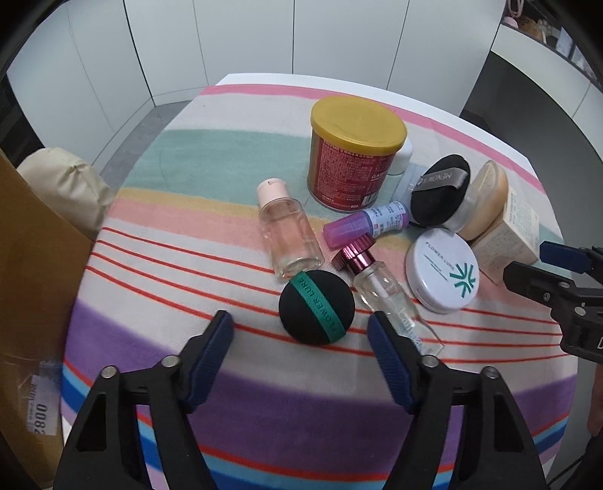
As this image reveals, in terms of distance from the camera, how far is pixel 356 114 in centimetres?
11.2

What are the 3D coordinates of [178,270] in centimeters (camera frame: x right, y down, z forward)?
(-7.7, 1.0, 13.3)

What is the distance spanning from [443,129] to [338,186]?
0.210 meters

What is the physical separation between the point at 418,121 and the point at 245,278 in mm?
259

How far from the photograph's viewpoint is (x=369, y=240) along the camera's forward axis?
4.93 inches

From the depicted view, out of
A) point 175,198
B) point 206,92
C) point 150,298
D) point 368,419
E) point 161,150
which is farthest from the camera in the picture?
point 206,92

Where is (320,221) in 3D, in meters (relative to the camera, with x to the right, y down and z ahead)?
(0.014, -0.022, 0.152)

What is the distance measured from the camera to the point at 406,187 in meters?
0.158

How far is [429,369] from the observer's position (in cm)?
6.7

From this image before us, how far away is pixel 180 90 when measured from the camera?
0.948 meters

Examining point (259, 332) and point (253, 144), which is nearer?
point (259, 332)

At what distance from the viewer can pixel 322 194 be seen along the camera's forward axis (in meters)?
0.149

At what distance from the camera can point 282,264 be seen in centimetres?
12.0

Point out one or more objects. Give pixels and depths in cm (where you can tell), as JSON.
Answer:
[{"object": "yellow lid", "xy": [355, 147], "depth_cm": 10.4}, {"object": "striped cloth", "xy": [211, 177], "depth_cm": 16.6}, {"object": "pink-capped bottle", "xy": [288, 230], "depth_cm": 12.6}, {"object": "green band", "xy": [316, 307]}, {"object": "magenta cap", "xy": [359, 254], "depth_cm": 12.2}, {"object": "brown cardboard box", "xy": [33, 302]}]

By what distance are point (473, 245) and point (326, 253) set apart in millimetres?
109

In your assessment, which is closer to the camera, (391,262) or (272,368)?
(272,368)

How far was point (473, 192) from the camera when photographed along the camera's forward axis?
4.41 inches

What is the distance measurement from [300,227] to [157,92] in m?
1.521
